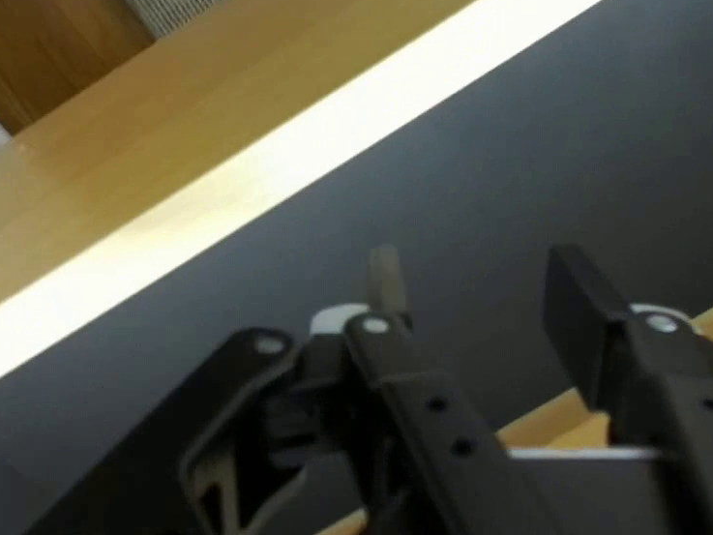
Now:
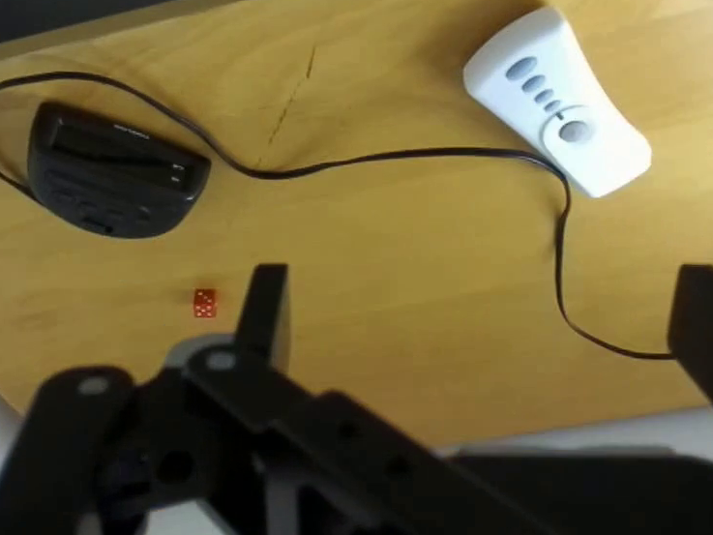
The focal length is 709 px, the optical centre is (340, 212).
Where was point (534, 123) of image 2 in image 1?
out of view
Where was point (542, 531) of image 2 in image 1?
on the gripper
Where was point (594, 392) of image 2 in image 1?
out of view
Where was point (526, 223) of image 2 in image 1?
out of view
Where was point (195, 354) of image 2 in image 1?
on the gripper
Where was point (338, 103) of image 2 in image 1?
out of view
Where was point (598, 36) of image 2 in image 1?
out of view
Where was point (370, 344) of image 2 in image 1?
out of view
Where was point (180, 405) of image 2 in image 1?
on the gripper
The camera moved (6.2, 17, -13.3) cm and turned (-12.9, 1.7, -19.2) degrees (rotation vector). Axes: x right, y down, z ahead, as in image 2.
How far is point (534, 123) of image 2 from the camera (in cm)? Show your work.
Match in image 1: out of view, so can't triangulate
Depth ≈ 38.4 cm
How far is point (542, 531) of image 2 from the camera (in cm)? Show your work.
Match in image 1: it moves with the camera, so can't triangulate
Depth ≈ 7.2 cm
